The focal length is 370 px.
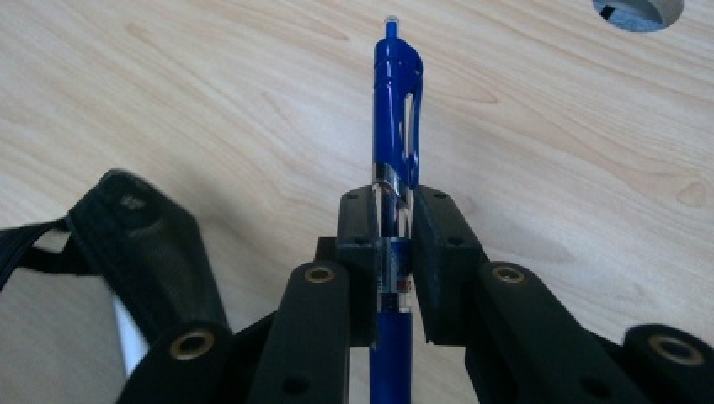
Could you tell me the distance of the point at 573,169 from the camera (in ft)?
0.620

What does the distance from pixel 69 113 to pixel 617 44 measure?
33.4 centimetres

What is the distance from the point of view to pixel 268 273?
0.613 feet

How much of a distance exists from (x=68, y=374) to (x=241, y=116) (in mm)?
160

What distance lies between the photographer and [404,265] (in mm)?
95

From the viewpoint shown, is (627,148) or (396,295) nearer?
(396,295)

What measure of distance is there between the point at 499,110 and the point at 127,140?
21.9cm

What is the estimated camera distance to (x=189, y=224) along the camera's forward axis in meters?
0.171

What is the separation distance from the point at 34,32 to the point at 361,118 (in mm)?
242

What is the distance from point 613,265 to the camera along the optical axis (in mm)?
173

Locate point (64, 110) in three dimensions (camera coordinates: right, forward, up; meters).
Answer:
(-0.186, 0.231, 0.058)

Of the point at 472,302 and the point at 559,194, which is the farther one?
the point at 559,194

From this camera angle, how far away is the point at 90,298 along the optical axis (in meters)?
0.191

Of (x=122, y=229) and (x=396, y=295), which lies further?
(x=122, y=229)

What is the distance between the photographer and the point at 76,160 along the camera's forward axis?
0.219 metres

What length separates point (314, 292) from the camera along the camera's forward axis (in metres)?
0.069

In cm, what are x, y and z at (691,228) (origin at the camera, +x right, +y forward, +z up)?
(16.1, 17.5, -1.3)
